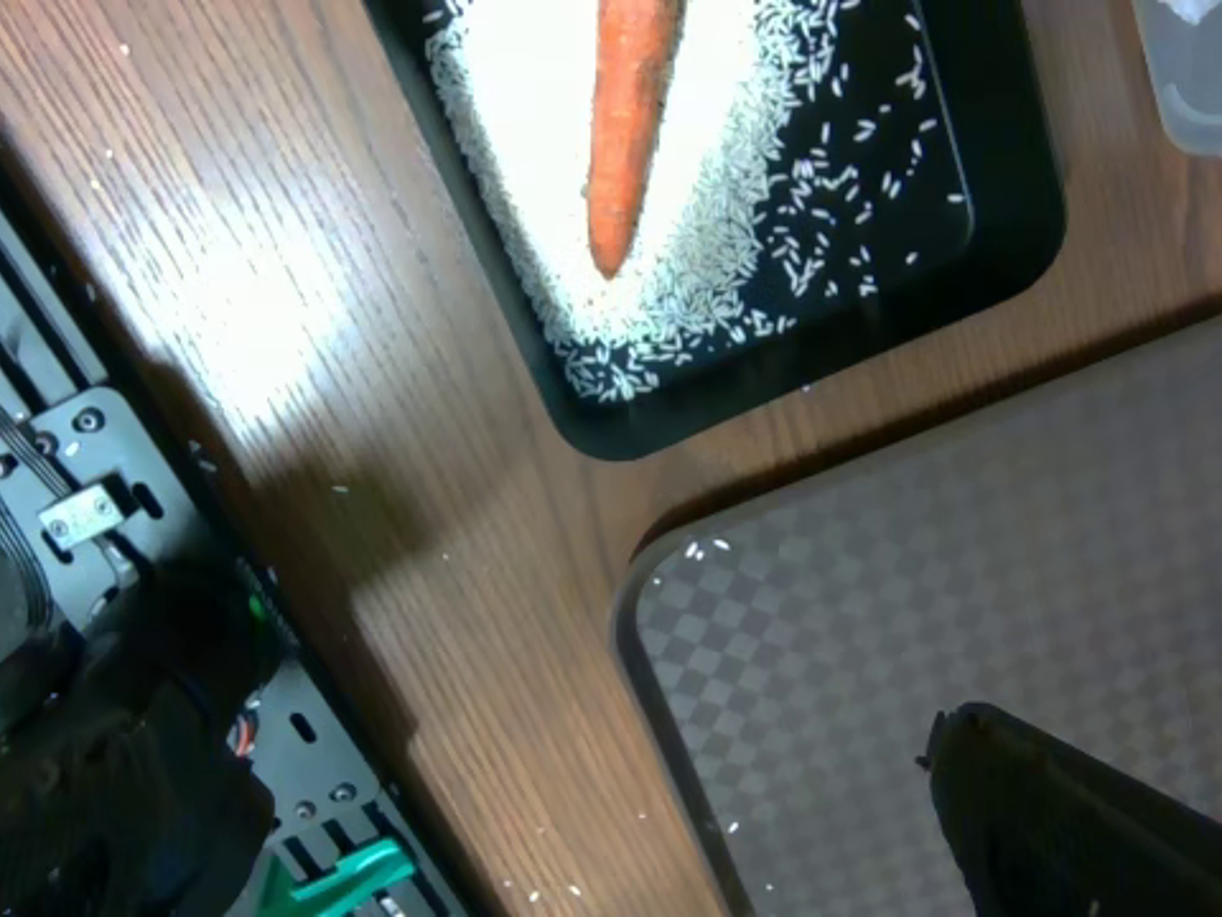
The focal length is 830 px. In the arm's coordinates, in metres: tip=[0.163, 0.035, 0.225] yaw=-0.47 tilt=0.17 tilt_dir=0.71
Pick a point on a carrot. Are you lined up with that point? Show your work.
Carrot: at (627, 115)
Going straight down, the gripper lands at: (500, 364)
Offset right in the image ≈ 0.042 m
Offset up in the image ≈ 0.089 m
Image right, in the arm's axes = (cos(yaw), sin(yaw)) = (cos(-0.47), sin(-0.47)) = (0.892, -0.453)
Image up, in the arm's axes = (-sin(yaw), cos(yaw)) = (0.453, 0.892)
Move = offset right * image right + offset up * image up = 0.042 * (0.892, -0.453) + 0.089 * (0.453, 0.892) = (0.078, 0.060) m
Goal = tip + move = (0.163, 0.035) + (0.078, 0.060) = (0.241, 0.095) m
Length of the move = sqrt(0.078^2 + 0.060^2) = 0.098 m
Lined up (within 0.02 m)? 0.098 >= 0.02, so no
